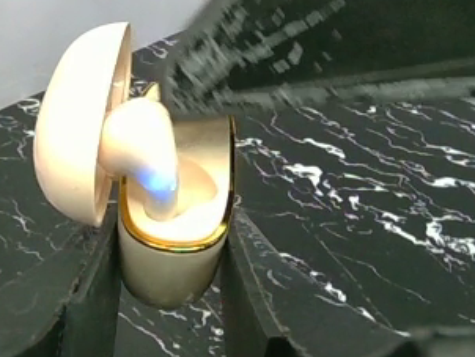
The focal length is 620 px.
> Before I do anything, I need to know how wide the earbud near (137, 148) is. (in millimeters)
Somewhere near 14 millimeters.
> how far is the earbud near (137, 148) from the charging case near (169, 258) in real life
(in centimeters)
Approximately 2.2 centimeters.
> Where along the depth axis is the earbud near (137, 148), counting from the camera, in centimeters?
It's about 10.8 centimeters away.
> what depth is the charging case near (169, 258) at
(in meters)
It's 0.114 meters away.
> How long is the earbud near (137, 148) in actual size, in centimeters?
Somewhere around 2.0 centimeters.
